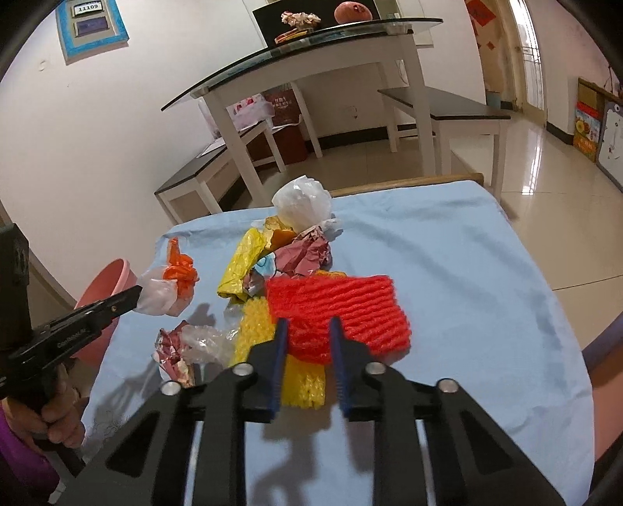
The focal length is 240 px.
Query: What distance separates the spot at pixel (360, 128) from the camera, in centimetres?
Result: Depth: 161 centimetres.
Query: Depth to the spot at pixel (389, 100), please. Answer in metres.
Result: I'd estimate 1.00 metres.
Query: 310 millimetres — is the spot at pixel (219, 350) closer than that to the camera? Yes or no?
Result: Yes.
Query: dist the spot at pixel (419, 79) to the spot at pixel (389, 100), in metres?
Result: About 0.67 metres, straight-line.
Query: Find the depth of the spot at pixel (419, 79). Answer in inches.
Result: 18 inches from the camera.
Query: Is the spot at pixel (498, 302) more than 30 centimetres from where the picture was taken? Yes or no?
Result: No.
